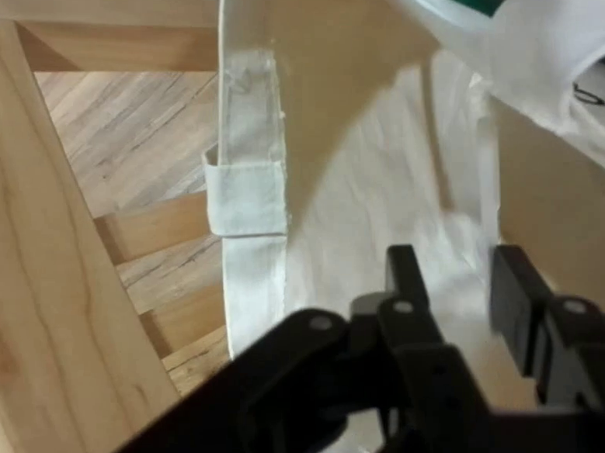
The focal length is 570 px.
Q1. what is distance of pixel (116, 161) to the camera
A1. The depth is 1.45 m.

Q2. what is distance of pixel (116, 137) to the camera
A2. The depth is 1.44 m.

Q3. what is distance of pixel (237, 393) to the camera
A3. The depth is 0.10 m.

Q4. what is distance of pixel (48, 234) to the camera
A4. The depth is 0.23 m.

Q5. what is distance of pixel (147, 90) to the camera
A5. The depth is 1.37 m.

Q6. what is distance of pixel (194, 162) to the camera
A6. The depth is 1.34 m.

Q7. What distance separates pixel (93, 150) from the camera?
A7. Roughly 1.49 m from the viewpoint.

